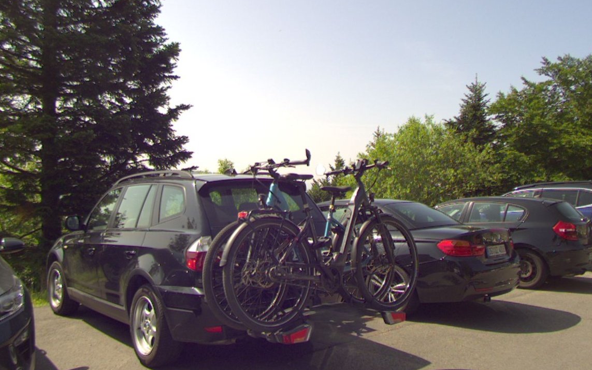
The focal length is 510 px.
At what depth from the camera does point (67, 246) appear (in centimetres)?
608

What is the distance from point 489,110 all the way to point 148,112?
24711mm

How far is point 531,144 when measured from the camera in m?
31.3

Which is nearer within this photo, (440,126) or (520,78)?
(440,126)

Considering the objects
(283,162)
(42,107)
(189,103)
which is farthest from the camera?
(189,103)

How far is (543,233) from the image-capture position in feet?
26.6

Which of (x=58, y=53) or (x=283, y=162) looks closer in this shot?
(x=283, y=162)

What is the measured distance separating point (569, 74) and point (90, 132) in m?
28.2

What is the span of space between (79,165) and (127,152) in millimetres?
1782

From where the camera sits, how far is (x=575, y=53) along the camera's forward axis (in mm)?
30380

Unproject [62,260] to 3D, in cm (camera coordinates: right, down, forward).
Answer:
(-292, 91, 619)

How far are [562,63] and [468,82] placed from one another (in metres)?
4.82

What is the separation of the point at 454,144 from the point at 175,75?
18749 mm

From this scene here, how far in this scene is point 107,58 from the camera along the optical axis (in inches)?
415

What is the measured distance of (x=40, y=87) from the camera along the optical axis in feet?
35.9

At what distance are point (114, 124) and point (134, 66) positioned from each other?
2.33 metres

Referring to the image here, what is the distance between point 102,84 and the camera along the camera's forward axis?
10775 mm

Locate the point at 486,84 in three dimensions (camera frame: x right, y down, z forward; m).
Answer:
(11.34, -5.78, 31.98)

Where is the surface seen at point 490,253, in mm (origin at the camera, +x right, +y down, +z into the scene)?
(2152, 733, 5967)

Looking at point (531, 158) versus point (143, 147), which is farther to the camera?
point (531, 158)

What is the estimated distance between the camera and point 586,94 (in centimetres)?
2884

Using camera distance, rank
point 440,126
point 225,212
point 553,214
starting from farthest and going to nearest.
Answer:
point 440,126 → point 553,214 → point 225,212

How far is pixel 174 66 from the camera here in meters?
13.2
